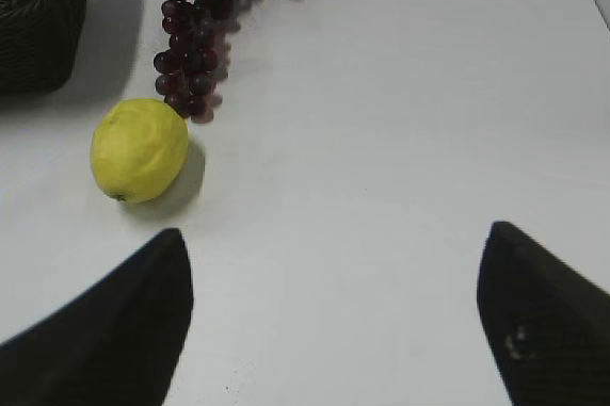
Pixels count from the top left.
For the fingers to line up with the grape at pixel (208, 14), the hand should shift 4.3 inches left.
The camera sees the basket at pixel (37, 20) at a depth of 14.9 inches.
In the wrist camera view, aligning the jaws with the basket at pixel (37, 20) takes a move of 8.2 inches left and 0.3 inches up.
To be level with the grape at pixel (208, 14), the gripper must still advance 15.4 inches.
